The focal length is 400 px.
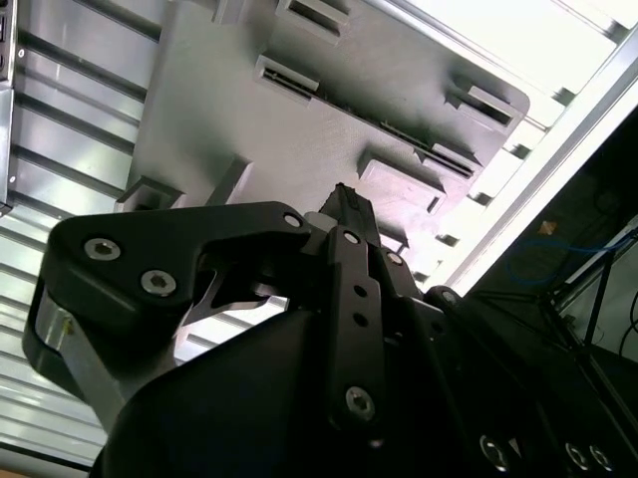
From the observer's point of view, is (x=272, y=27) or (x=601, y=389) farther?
(x=601, y=389)

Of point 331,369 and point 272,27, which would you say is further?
point 272,27

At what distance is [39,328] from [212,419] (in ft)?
0.155

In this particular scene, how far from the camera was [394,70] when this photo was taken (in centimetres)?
23.1

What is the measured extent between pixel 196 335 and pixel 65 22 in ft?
0.856

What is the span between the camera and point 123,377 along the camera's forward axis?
2.69 inches

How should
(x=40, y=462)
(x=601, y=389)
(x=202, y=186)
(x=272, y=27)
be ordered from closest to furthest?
(x=272, y=27), (x=202, y=186), (x=40, y=462), (x=601, y=389)

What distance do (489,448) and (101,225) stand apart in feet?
0.279

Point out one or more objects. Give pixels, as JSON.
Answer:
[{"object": "fixture", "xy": [329, 109]}]

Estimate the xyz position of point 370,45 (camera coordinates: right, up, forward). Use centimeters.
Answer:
(3.0, 10.9, 22.4)

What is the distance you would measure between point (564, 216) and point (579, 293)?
0.763 ft

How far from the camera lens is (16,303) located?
357 mm

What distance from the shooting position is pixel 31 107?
0.852 ft

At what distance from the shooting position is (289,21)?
0.655 ft

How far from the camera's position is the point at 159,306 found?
0.071m

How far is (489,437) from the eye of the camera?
7.0cm

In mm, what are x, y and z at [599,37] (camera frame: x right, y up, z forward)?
(160, 113, 222)

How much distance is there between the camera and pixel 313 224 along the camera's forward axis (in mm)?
138
